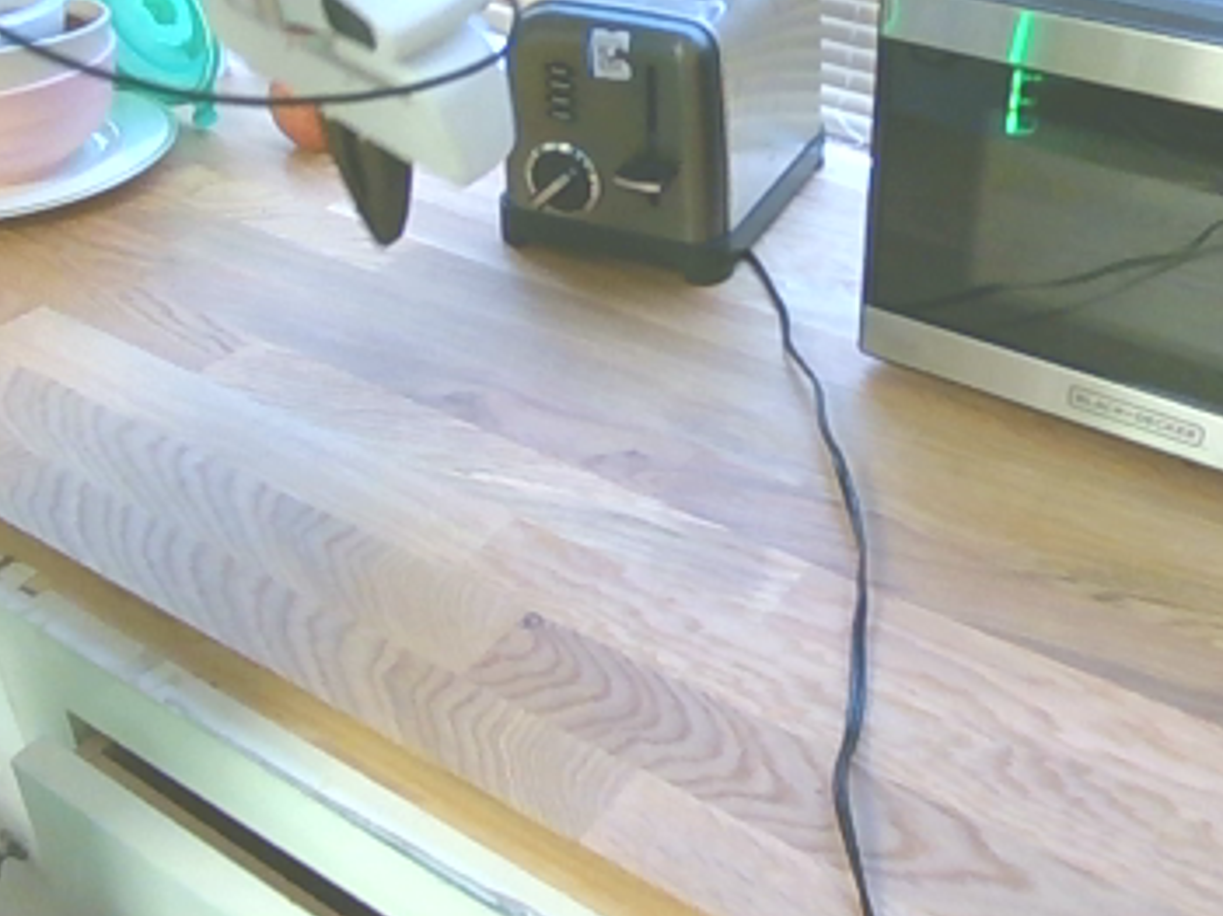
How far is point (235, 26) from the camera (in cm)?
72.4
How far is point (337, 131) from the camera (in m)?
0.734
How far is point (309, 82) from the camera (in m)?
0.706
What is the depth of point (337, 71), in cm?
68.2
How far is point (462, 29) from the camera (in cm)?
63.5
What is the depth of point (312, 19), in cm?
62.7
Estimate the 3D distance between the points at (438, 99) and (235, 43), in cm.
17.5
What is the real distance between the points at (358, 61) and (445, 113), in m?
0.068
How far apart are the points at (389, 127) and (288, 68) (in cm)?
7.7
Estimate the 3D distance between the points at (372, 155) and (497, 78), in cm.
11.3
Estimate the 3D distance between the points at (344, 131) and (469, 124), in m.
0.119
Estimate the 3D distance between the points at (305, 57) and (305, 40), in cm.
1.2
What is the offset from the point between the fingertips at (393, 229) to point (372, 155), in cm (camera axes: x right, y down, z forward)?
0.4, -3.6, -6.1
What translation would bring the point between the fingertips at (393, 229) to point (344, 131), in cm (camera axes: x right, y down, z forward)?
-1.2, -4.9, -5.7
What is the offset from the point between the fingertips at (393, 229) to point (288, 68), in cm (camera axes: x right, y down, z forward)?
-3.6, -7.9, -7.3
